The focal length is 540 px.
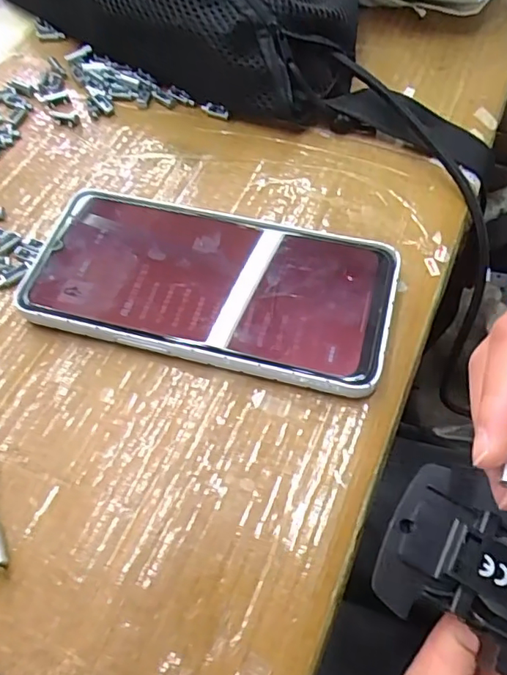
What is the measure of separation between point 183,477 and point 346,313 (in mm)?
98

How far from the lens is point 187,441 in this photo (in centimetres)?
21.8

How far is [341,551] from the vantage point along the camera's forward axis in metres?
0.197

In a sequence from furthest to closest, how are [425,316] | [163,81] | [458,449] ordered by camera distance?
1. [458,449]
2. [163,81]
3. [425,316]

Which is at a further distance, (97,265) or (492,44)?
(492,44)

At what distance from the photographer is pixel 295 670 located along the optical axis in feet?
0.579

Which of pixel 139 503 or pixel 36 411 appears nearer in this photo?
pixel 139 503

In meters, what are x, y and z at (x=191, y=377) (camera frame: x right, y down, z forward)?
(-0.027, 0.017, 0.232)

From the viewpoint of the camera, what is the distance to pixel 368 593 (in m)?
0.350

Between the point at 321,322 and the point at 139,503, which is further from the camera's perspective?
the point at 321,322

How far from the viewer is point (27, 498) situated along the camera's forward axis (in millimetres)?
207

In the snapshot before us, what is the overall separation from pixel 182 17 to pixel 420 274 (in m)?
0.185

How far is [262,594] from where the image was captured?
18.8 centimetres

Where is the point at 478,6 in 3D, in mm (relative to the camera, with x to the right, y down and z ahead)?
(142, -209, 339)

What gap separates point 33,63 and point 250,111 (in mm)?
157

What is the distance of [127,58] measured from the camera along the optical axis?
1.107 ft

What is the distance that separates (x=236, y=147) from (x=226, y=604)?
0.235 metres

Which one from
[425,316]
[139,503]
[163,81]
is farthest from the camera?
[163,81]

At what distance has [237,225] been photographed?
0.263m

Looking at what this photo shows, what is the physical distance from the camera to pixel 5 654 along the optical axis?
180 millimetres

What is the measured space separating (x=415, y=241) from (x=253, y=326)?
0.098 metres

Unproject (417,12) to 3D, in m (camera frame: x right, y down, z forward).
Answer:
(0.108, -0.214, 0.352)

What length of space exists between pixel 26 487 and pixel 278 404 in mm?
105
